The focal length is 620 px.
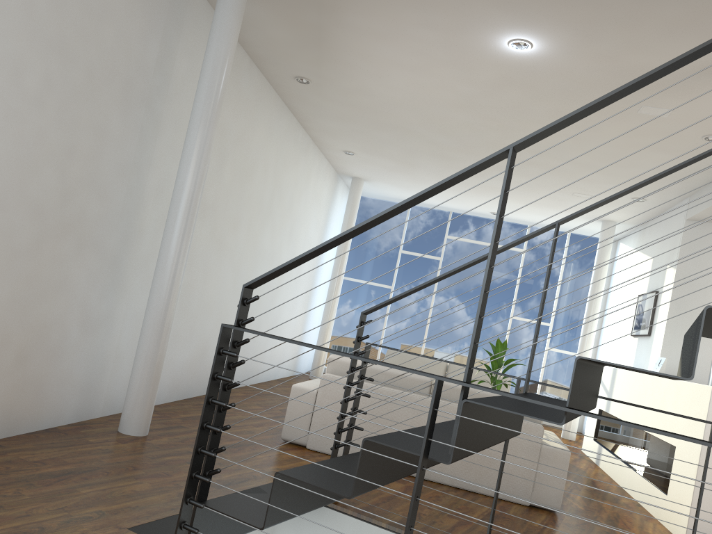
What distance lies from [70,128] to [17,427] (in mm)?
1312

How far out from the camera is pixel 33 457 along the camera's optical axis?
2.45 metres

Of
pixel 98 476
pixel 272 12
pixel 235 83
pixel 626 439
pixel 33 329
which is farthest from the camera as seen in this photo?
pixel 626 439

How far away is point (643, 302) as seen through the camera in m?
5.92

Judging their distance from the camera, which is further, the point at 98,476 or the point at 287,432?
the point at 287,432

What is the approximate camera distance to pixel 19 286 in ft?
8.28

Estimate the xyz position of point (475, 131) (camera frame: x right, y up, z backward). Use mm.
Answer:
(929, 1173, -4775)

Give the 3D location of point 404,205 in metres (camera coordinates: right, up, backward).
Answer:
(0.13, 0.22, -1.72)

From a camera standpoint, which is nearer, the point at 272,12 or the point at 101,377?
the point at 101,377

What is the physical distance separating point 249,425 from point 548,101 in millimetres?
2794

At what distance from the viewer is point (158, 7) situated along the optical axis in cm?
308

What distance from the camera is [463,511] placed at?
2977 millimetres

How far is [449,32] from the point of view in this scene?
3.30m

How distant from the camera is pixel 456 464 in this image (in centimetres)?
342

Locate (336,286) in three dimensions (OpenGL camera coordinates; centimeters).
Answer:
(-22, -3, -715)

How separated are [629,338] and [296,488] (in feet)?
17.2

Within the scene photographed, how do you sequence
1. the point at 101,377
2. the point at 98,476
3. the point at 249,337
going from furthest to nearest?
1. the point at 249,337
2. the point at 101,377
3. the point at 98,476

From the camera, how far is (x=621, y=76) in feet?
11.1

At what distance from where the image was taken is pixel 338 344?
8151mm

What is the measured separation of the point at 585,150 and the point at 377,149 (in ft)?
6.43

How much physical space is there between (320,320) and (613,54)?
17.3ft

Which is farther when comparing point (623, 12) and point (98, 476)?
point (623, 12)

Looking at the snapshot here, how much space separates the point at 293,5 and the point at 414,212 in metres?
4.93
